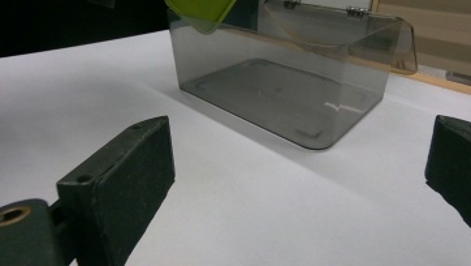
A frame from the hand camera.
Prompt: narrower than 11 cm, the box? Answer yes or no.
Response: No

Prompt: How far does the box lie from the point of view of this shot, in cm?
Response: 23.7

